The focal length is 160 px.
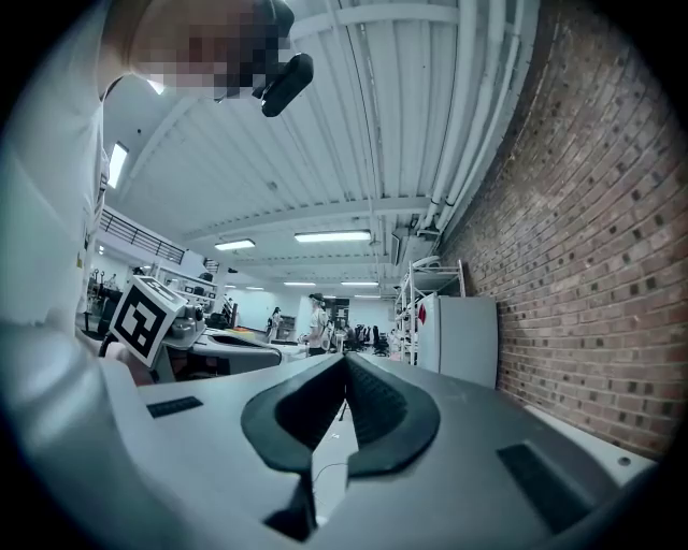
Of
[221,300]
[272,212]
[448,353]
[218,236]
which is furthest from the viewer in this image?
[221,300]

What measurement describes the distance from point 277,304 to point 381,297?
3155 millimetres

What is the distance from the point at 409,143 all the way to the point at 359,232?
4.107 feet

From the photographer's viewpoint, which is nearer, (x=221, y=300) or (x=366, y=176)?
(x=366, y=176)

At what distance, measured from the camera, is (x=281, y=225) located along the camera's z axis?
2419 mm

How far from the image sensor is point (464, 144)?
3.571ft

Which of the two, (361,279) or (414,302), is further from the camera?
(361,279)

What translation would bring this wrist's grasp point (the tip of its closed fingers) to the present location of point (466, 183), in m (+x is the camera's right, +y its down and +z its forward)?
(1.085, -0.869, 1.057)

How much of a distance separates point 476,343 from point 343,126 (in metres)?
2.13

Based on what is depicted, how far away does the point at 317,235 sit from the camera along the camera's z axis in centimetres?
237.9

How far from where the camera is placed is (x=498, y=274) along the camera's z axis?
1051 mm

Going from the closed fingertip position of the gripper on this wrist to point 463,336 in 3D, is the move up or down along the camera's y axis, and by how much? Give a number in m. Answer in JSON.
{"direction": "down", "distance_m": 0.410}

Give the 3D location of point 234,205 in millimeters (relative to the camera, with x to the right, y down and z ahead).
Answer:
(-1859, -1117, 2260)

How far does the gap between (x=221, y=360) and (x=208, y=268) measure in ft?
17.83

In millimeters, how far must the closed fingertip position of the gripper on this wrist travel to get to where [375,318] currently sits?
4632

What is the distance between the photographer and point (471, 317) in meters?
1.01

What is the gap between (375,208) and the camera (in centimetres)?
202.7

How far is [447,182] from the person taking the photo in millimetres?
1439

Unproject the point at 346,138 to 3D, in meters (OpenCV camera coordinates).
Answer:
(-0.004, -1.320, 1.314)

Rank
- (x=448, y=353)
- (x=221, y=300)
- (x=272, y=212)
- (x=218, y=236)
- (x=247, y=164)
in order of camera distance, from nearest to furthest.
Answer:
(x=448, y=353) → (x=247, y=164) → (x=272, y=212) → (x=218, y=236) → (x=221, y=300)

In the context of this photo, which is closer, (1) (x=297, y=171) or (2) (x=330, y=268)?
(1) (x=297, y=171)

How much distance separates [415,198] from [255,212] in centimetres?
251.1

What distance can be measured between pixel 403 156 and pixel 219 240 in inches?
154.99

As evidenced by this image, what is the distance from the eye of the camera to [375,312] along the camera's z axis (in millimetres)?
4542

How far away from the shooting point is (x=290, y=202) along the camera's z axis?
88.32 inches

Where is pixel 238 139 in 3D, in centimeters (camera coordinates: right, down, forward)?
(-115.6, -142.3, 122.9)

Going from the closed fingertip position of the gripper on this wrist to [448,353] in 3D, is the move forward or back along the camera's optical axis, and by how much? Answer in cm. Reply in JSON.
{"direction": "forward", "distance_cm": 86.4}
